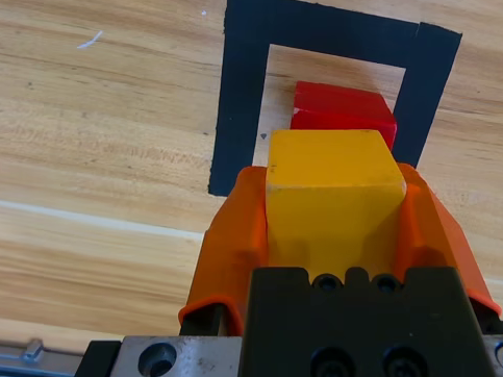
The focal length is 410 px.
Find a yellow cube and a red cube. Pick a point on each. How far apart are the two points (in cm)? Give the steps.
Yellow cube: at (334, 189), depth: about 11.6 cm
Red cube: at (343, 114), depth: about 15.5 cm
Offset in the image plane: about 2.6 cm
Depth offset = 15.5 - 11.6 = 3.9 cm
Straight-line distance = sqrt(offset in the image plane^2 + depth offset^2) = sqrt(2.6^2 + 3.9^2) = 4.7 cm
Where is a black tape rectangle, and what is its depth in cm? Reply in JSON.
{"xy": [240, 54], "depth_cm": 18.3}
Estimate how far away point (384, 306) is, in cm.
7.5
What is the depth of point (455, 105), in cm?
19.2
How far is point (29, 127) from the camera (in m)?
0.20
